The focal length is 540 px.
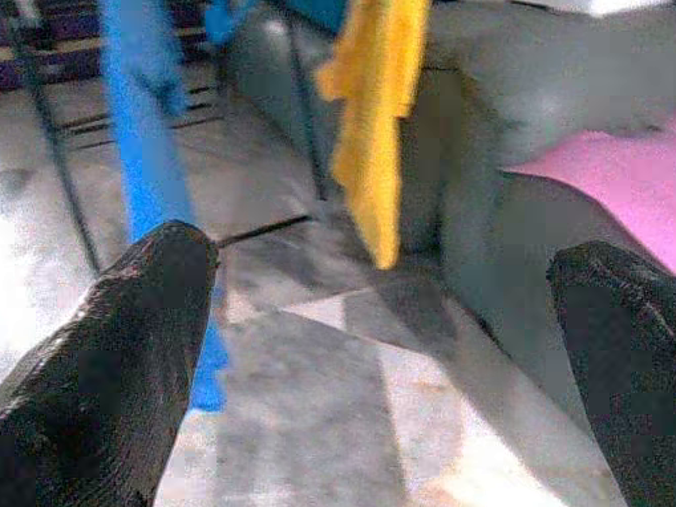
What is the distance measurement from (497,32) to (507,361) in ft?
1.900

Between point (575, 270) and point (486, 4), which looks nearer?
point (575, 270)

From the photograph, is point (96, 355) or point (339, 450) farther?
point (339, 450)

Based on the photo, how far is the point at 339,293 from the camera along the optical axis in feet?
3.731

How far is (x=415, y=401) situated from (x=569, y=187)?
0.447 metres

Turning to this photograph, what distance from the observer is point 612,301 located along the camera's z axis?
0.080 m

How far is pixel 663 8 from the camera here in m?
0.950

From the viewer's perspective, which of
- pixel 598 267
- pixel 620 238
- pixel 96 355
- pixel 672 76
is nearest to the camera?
pixel 96 355

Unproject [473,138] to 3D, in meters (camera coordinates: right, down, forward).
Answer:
(0.217, -0.185, 0.863)

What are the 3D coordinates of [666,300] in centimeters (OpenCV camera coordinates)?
(4.3, 0.6, 7.1)

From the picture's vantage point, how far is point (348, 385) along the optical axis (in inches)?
38.10

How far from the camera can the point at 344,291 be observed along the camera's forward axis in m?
1.144

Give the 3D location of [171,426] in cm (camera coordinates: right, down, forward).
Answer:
(-2.5, 2.6, 8.2)

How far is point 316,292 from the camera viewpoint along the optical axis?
3.741 feet

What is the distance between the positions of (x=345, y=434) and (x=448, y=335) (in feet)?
0.955

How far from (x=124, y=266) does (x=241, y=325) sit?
1.011 m

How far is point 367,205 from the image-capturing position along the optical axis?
2.845 feet

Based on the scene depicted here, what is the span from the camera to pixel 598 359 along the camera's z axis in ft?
0.281

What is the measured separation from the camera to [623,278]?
0.078 m

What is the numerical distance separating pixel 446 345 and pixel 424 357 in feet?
0.181

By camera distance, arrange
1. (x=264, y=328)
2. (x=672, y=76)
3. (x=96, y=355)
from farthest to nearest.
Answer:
(x=264, y=328)
(x=672, y=76)
(x=96, y=355)

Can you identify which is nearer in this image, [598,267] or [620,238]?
[598,267]

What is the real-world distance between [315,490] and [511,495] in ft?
0.984
